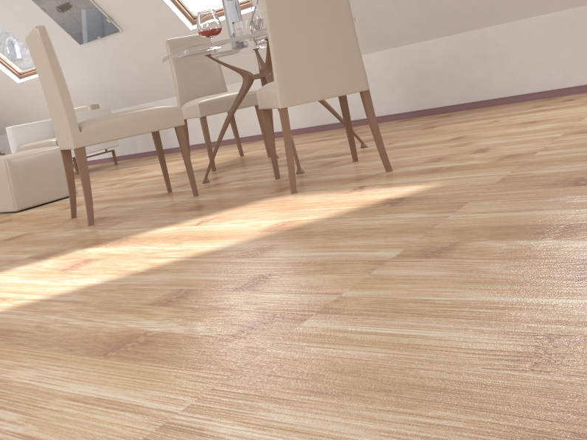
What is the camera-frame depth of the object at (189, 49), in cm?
367.7
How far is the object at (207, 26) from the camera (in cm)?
351.8
